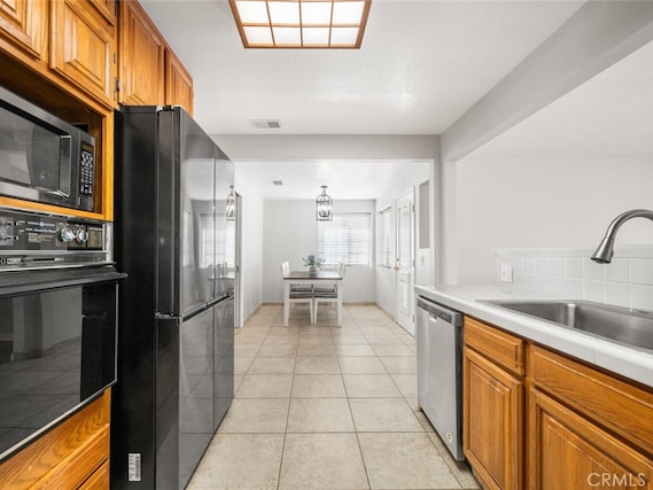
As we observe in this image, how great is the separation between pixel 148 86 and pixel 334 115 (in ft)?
5.30

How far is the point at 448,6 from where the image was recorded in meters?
1.66

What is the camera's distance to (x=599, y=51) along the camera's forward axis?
160cm

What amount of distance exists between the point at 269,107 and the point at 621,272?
251 centimetres

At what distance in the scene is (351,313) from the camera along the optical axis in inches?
248

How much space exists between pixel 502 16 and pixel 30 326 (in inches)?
94.3

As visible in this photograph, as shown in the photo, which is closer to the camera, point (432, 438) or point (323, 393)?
point (432, 438)

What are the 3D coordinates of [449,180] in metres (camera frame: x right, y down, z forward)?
(1.25, -0.66, 3.47)

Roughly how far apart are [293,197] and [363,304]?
277cm

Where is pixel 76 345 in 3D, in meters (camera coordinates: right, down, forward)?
(-0.86, 0.35, 1.11)

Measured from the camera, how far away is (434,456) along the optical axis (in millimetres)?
1921

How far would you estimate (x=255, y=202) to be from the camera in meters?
6.33

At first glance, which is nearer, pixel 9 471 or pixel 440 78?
pixel 9 471

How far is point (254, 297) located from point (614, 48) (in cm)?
566

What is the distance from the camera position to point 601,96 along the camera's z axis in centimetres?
262

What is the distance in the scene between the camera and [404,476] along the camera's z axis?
5.73ft

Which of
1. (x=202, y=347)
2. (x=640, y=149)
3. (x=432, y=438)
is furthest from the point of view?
(x=640, y=149)

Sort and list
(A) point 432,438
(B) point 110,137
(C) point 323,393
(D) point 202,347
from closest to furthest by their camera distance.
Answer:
1. (B) point 110,137
2. (D) point 202,347
3. (A) point 432,438
4. (C) point 323,393

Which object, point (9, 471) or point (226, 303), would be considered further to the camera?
point (226, 303)

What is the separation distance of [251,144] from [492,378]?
289cm

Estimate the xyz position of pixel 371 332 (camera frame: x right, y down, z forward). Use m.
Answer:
(0.64, 1.27, 4.88)

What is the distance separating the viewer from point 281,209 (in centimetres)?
736

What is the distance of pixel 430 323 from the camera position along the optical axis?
2122 mm
